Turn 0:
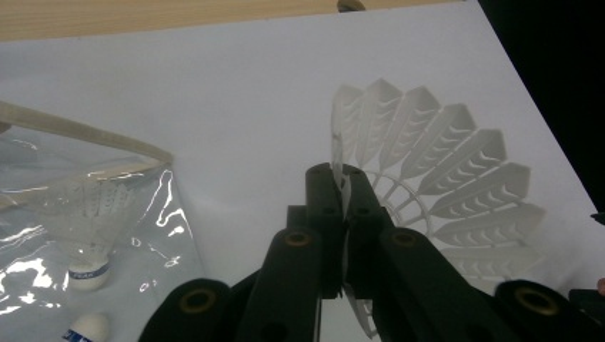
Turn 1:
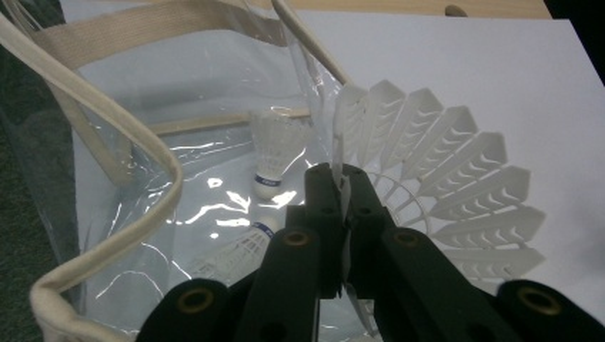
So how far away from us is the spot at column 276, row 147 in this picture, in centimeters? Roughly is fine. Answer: Roughly 29 centimeters.
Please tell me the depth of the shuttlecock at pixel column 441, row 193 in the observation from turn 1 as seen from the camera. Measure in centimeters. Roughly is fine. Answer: 17 centimeters, roughly.
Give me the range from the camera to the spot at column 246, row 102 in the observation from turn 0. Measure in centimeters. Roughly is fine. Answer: Somewhere near 34 centimeters.
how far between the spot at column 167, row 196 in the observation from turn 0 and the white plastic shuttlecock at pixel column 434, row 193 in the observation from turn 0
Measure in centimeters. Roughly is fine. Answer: 23 centimeters or so.
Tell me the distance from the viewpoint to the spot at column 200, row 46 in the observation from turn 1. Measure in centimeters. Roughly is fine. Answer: It's 34 centimeters away.
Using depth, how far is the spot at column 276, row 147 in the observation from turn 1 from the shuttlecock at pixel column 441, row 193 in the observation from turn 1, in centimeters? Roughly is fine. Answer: Roughly 16 centimeters.
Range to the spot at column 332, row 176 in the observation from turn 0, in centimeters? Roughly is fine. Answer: Roughly 11 centimeters.
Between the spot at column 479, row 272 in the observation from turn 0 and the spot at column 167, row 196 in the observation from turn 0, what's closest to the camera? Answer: The spot at column 479, row 272 in the observation from turn 0 is closer to the camera.
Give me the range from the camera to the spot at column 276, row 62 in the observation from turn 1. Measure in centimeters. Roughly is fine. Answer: I'd say 36 centimeters.
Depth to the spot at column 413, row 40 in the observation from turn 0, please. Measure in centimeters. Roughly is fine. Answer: Approximately 45 centimeters.
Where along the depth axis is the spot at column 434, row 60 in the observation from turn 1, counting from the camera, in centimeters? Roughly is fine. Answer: The spot at column 434, row 60 in the observation from turn 1 sits about 44 centimeters away.
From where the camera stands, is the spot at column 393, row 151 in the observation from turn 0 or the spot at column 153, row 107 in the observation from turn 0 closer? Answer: Should be the spot at column 393, row 151 in the observation from turn 0.
